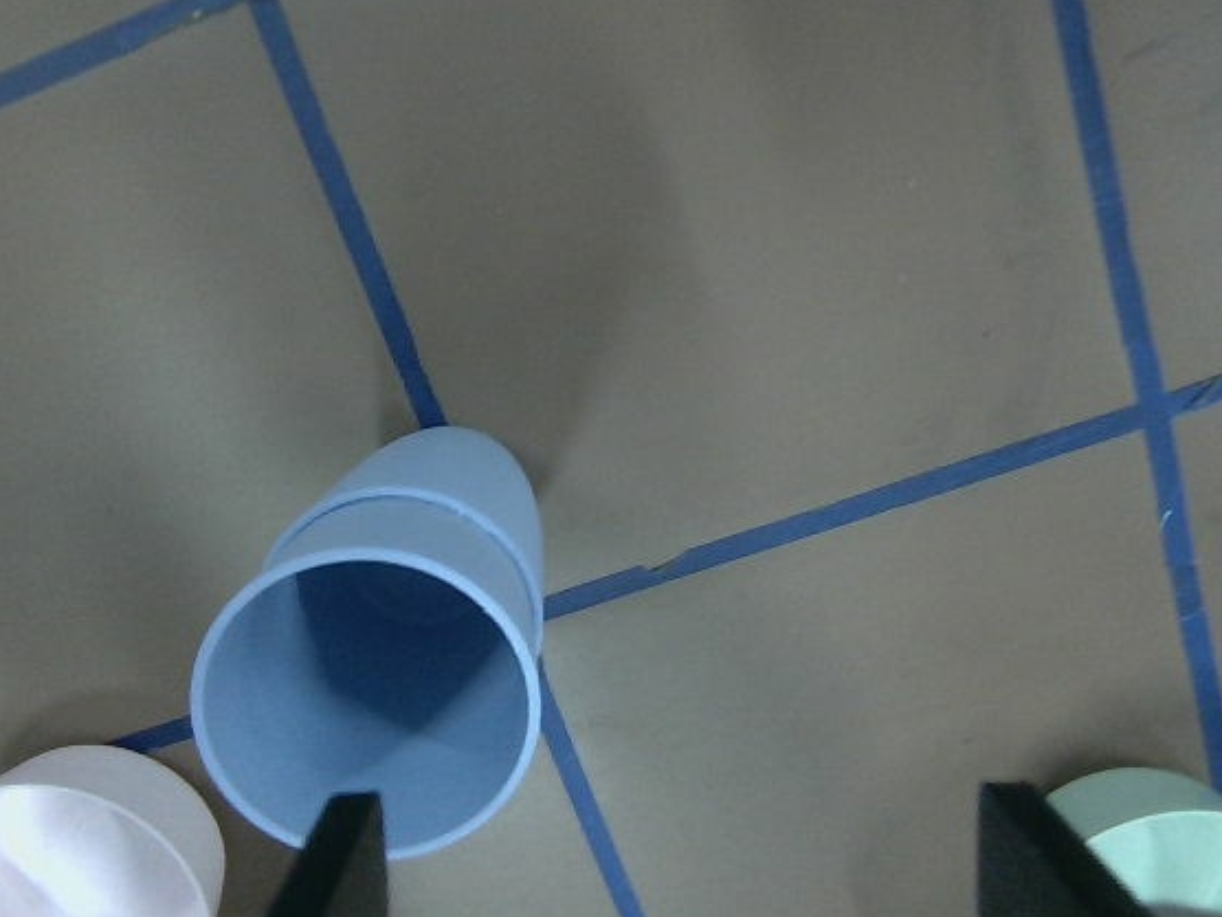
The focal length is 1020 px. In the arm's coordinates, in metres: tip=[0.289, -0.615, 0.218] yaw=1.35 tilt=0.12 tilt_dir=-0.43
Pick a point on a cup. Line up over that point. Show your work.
Cup: pixel (372, 665)
Where the gripper would land: (652, 475)
Error right in the image ≈ -0.091 m
Error up in the image ≈ -0.046 m
Image right, in the arm's axes = (cos(yaw), sin(yaw)) = (cos(1.35), sin(1.35)) = (0.219, 0.976)
Image up, in the arm's axes = (-sin(yaw), cos(yaw)) = (-0.976, 0.219)
Move = error right × image right + error up × image up = -0.091 × (0.219, 0.976) + (-0.046) × (-0.976, 0.219) = (0.025, -0.099) m
New position = tip + move = (0.289, -0.615) + (0.025, -0.099) = (0.314, -0.714) m
Distance to move = √(0.025² + (-0.099)²) = 0.102 m
Lined up before moving (within 0.02 m)? 0.102 ≥ 0.02, so no
